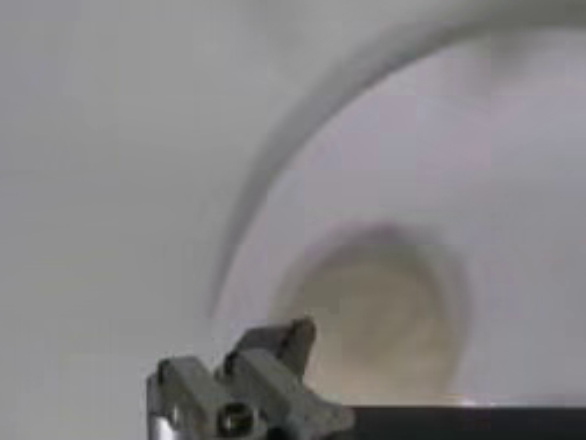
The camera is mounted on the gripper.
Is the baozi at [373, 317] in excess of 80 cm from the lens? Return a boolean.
False

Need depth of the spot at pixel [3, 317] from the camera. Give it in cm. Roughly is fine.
I'd estimate 37 cm.

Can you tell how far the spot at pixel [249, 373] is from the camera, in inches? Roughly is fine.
Somewhere near 7 in.

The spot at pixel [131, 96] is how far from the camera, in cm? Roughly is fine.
The spot at pixel [131, 96] sits about 36 cm away.

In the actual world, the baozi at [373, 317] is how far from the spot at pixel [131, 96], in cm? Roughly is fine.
Around 15 cm, point to point.

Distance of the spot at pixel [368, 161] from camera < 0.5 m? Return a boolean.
True

